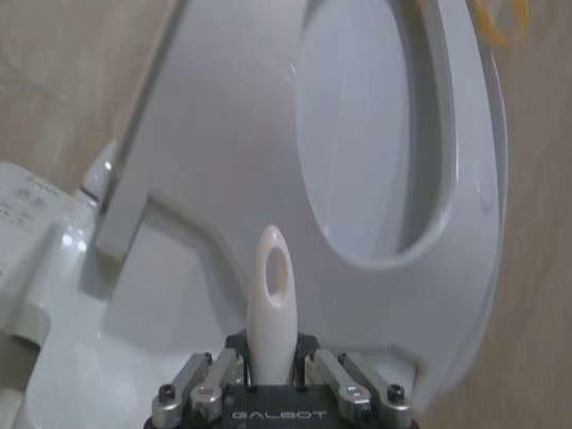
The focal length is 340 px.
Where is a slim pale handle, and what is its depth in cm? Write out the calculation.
Position in the image: (271, 303)
Edges: (248, 305), (295, 305)
Span in the image = 295 - 248 = 47 px
Physical span ≈ 2.3 cm
Distance from the camera = focal length * physical span / span in the image = 340 * 2.3 / 47 = 16.6 cm
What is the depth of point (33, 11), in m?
0.471
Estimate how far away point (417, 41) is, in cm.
41.8
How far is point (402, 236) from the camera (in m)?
0.378
